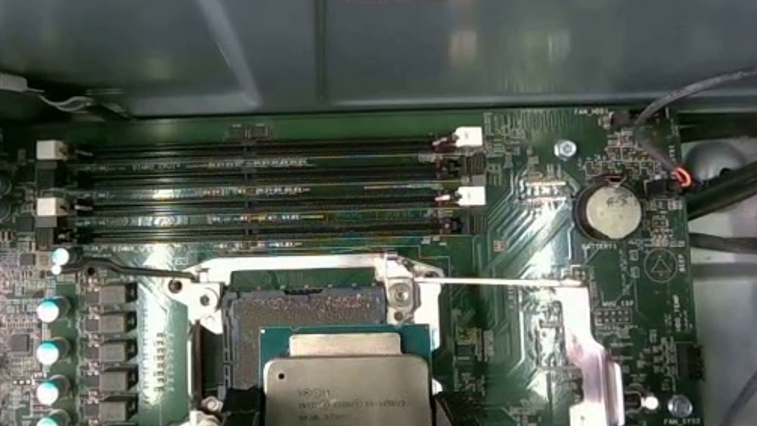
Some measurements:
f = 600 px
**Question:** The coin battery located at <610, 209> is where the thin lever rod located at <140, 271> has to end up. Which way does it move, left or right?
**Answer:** right

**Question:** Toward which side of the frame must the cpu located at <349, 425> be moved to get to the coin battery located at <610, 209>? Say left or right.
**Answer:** right

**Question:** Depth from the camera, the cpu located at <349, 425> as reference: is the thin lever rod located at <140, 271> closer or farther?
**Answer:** farther

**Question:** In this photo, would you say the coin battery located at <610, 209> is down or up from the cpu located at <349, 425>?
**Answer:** up

